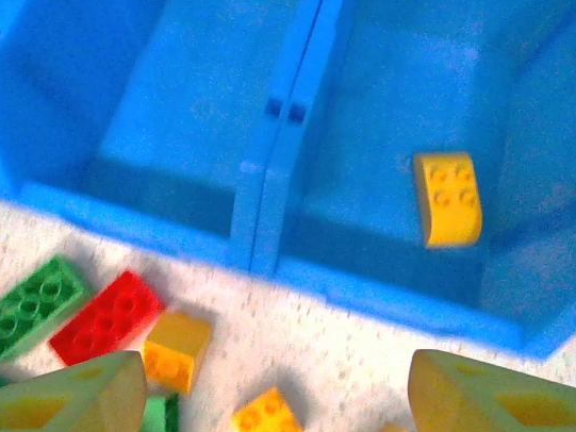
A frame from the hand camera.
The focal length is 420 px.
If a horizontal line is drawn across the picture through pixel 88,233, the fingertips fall below it.
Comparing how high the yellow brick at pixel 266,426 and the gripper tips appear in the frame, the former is lower.
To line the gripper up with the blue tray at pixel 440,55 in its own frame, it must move 4.3 cm up.
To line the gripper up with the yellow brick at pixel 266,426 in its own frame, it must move 13.4 cm down.
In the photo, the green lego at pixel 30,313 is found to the left of the gripper.
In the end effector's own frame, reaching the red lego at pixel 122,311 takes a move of 9.0 cm left, 8.9 cm down and 13.0 cm forward.
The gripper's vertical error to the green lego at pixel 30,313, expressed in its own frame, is 9.4 cm down.
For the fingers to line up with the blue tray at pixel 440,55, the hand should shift 12.6 cm right.
